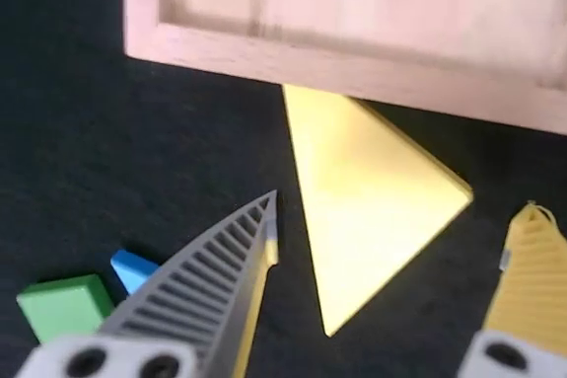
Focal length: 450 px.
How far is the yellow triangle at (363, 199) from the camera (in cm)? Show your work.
Real span: about 4.9 cm
Opposite edges: (303, 210), (465, 183)
Apparent span = sqrt((465 - 303)^2 + (210 - 183)^2) = 164 px
Distance = focal length * real span / apparent span = 450 * 4.9 / 164 = 13.4 cm
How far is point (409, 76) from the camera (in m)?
0.121
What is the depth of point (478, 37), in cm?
11.9
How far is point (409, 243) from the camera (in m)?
0.134
